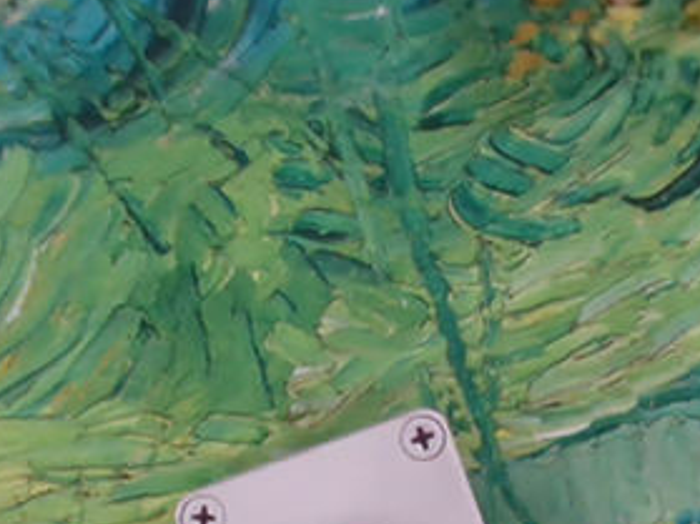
Query: How much distance separates the camera from the spot at pixel (3,297), in centimetres?
Result: 37.6 centimetres
Query: What depth does the camera see the spot at pixel (129,397) at, in centimetres?
Result: 37.1 centimetres
Query: the depth at the spot at pixel (643,91), in centimetres?
Result: 37.8 centimetres
Query: If I'm looking through this camera, how far away is the spot at pixel (191,33), in centimetres?
Result: 38.6 centimetres
Query: How far into the scene is the spot at pixel (317,216), counting from the camera, in centimetres?
Result: 37.7 centimetres
